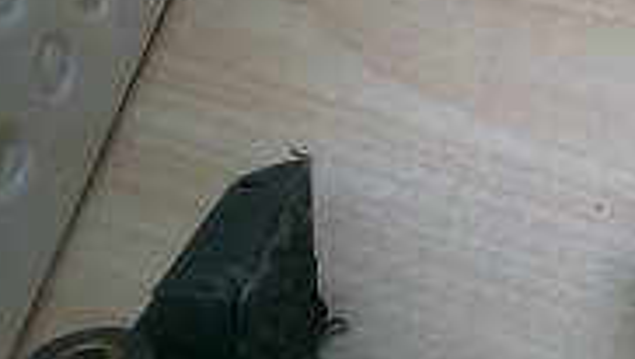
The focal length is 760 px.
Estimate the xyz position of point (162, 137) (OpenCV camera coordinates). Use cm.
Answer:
(-2.5, -0.7, 12.9)

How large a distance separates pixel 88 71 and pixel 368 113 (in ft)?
0.141

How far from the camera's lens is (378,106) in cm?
12.6

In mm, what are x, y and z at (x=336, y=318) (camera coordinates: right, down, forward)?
(3, 20, 108)

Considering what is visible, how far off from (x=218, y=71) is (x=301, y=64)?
0.014 metres

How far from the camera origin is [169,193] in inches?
4.84

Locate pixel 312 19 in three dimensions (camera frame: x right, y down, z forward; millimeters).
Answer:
(0, -29, 138)

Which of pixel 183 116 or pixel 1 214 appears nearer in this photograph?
pixel 1 214

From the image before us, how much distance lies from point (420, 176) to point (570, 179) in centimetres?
2.3

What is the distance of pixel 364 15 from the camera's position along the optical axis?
0.447ft

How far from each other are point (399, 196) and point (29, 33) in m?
0.055

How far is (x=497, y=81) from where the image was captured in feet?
0.410

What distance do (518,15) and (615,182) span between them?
0.122 ft

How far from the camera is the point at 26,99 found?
0.346 feet

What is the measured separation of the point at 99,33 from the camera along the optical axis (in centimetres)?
12.1

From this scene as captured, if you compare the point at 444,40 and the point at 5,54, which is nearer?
the point at 5,54

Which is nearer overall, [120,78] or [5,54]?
[5,54]

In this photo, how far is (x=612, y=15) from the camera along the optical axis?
0.129m

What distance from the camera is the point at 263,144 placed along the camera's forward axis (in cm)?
12.5

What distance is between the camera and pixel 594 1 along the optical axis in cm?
13.1
